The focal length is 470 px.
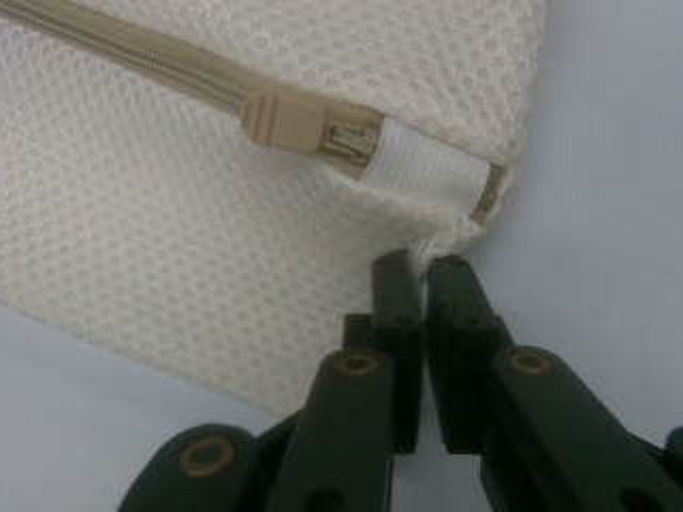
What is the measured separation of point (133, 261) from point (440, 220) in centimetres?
7.3

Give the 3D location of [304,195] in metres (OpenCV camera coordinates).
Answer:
(-0.008, -0.013, 0.104)

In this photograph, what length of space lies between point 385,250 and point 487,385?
0.04 m

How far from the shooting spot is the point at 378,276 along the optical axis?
0.09m

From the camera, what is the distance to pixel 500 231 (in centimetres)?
12.3

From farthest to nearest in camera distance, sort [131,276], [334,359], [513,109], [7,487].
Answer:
[7,487]
[131,276]
[513,109]
[334,359]

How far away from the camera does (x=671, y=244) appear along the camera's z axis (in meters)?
0.12

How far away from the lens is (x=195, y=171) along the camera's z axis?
0.370ft

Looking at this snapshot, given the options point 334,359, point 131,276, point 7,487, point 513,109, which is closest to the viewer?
point 334,359

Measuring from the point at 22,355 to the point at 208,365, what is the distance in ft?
0.23

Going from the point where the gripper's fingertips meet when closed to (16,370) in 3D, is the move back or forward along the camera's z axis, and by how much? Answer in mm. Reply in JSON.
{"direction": "forward", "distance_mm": 29}

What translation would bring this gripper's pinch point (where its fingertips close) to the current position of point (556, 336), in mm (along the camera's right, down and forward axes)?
(41, 15, 9)

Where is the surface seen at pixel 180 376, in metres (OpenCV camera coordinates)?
(-0.037, 0.028, 0.110)

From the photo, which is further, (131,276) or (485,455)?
(131,276)

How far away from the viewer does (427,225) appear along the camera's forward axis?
97 mm

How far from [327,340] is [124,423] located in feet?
0.23

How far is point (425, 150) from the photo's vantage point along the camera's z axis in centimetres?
9.5

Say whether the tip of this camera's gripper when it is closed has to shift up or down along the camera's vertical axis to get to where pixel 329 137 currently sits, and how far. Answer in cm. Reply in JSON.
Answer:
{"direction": "up", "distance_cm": 3.1}

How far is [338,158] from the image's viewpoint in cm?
9.9

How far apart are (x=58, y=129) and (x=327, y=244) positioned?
0.08 metres

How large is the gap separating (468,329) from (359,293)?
36 mm

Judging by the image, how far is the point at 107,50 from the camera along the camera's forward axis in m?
0.11

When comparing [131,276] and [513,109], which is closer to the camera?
[513,109]

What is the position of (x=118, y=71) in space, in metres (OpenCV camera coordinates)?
(-0.053, -0.044, 0.114)

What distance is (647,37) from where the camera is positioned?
0.12 meters

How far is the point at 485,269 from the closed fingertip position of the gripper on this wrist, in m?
0.03

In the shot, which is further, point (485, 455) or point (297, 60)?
point (297, 60)
